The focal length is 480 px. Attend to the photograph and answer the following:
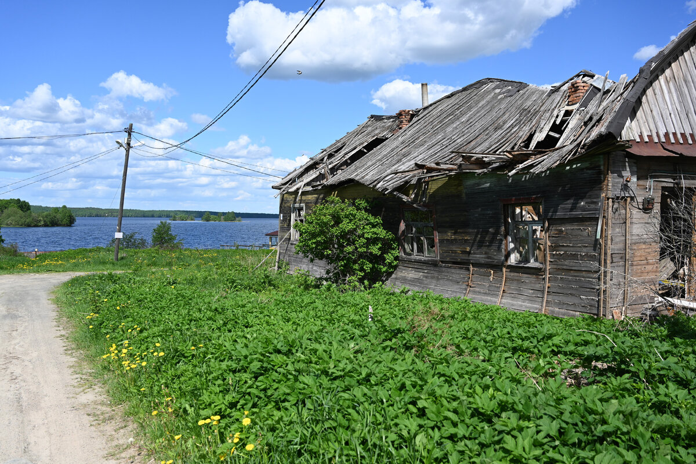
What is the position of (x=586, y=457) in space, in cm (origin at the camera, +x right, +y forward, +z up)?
(150, 304, -142)

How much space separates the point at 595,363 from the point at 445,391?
10.7 ft

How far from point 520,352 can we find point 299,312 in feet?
12.6

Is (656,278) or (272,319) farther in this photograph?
(656,278)

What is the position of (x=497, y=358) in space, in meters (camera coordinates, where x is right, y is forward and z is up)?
(1.58, 5.09, -1.34)

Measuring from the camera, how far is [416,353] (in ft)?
18.7

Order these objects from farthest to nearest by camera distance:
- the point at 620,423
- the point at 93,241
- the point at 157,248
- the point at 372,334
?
1. the point at 93,241
2. the point at 157,248
3. the point at 372,334
4. the point at 620,423

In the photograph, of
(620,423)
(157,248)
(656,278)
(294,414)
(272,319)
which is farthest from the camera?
(157,248)

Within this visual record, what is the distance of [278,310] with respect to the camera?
8398mm

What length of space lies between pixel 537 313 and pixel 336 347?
20.2 ft

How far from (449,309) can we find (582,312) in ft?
9.49

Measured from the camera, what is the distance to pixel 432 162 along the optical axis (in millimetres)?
12617

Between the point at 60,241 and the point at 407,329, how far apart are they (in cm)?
7478

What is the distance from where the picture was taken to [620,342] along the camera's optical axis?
5.65 metres

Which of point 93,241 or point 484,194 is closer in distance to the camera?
point 484,194

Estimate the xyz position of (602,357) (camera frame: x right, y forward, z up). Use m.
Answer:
(2.70, 5.11, -1.33)

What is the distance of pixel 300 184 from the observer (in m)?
20.3

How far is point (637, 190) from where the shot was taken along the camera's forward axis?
949 centimetres

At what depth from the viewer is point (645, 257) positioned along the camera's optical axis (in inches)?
385

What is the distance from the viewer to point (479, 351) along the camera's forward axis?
17.5 ft

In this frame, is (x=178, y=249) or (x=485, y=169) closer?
(x=485, y=169)

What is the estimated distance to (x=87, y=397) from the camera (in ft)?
20.8

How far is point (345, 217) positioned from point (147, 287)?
19.3 ft
